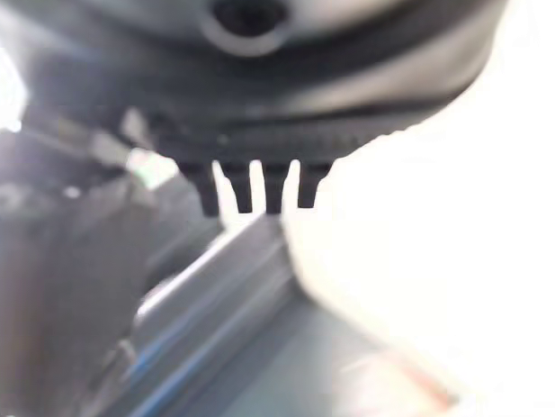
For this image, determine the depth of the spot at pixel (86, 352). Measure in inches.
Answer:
2.3 inches
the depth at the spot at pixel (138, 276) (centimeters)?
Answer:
6.7 centimeters
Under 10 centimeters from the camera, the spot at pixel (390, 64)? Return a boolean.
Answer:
true
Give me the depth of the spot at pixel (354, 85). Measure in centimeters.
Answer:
4.9 centimeters
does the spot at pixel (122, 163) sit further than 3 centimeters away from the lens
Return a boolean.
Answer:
true
